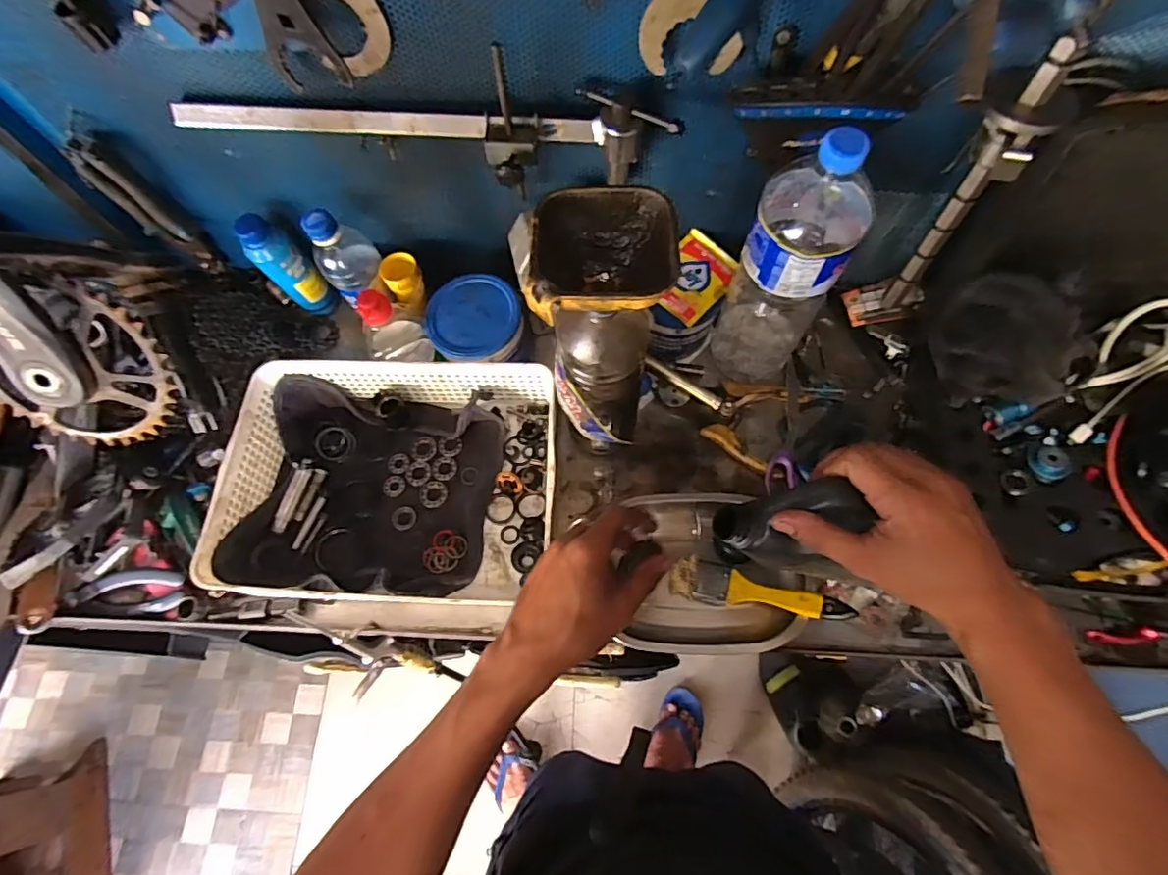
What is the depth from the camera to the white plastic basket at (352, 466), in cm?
58.9
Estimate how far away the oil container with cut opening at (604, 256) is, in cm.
37.4
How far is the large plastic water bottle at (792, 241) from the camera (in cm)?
53.4
